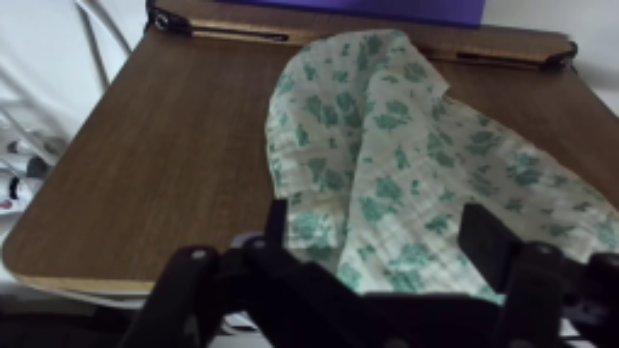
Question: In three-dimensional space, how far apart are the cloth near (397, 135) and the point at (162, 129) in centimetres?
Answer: Approx. 14.4 centimetres

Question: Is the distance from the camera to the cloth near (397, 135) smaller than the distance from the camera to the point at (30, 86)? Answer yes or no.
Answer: Yes

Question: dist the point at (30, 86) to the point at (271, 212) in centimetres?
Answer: Approx. 36.0 centimetres

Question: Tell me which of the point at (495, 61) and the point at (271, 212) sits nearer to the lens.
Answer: The point at (271, 212)

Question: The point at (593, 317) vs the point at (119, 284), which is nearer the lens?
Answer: The point at (593, 317)

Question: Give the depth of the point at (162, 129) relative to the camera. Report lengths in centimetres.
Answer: Approx. 22.2 centimetres

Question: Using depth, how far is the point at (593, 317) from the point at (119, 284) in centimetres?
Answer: Approx. 18.0 centimetres

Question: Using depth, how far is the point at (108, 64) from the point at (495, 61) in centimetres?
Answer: Approx. 36.9 centimetres

